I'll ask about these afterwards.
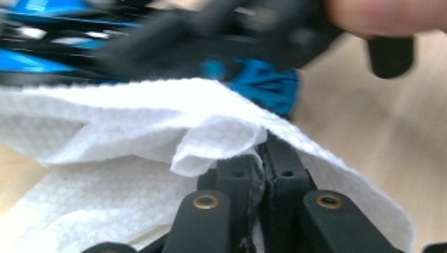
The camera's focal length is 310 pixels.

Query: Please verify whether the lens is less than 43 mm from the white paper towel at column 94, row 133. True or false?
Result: false
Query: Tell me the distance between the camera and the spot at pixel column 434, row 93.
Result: 207 mm
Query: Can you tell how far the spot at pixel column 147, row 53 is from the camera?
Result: 99 mm
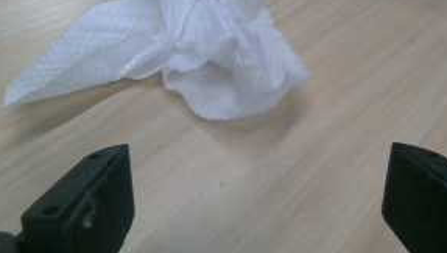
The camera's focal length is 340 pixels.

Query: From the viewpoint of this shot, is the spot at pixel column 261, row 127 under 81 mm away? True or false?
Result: false
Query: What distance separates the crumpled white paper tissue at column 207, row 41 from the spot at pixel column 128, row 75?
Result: 42 mm
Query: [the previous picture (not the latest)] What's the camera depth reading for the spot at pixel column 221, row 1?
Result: 93 mm
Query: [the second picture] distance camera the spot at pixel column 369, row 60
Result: 212 mm
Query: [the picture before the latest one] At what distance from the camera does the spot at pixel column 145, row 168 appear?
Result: 107 mm
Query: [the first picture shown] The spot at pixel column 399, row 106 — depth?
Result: 193 mm
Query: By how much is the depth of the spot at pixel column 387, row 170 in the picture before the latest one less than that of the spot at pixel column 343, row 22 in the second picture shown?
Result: 66 mm
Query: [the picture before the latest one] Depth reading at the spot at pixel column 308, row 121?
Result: 172 mm
